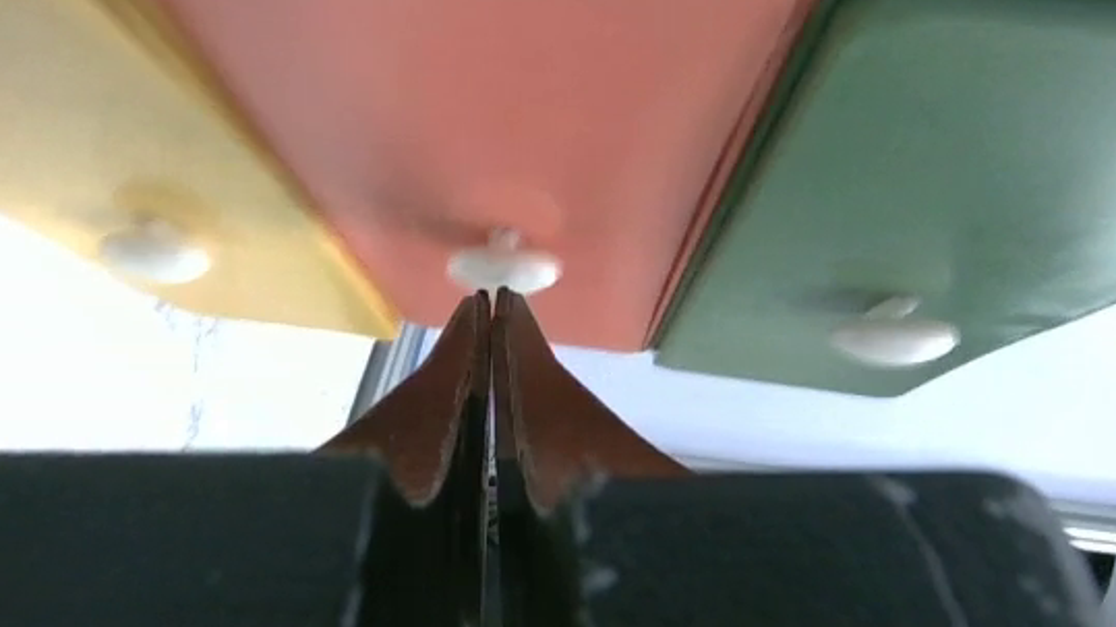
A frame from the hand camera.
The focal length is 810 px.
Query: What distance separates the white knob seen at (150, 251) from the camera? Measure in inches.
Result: 6.0 in
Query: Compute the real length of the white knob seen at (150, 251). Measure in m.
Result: 0.019 m
